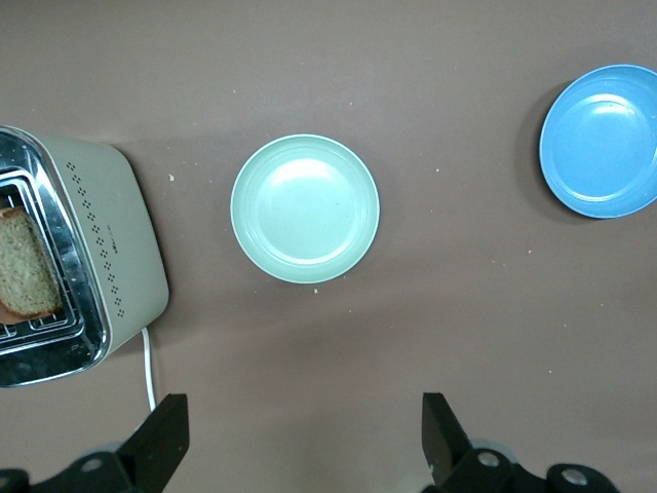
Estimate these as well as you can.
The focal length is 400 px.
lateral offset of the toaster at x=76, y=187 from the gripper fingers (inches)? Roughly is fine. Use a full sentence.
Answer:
The side-to-side move that centers the gripper on the toaster at x=76, y=187 is 10 in to the left.
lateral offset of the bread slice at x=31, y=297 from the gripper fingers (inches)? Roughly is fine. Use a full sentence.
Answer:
The side-to-side move that centers the gripper on the bread slice at x=31, y=297 is 11 in to the left.
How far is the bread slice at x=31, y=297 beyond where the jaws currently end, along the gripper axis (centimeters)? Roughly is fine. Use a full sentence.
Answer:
Along the gripper's pointing direction, the bread slice at x=31, y=297 lies ahead of the fingertips by 21 cm.
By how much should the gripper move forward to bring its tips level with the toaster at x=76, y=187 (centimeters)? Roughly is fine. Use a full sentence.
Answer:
The toaster at x=76, y=187 lies ahead of the gripper tips, along the gripper axis, by 24 cm.
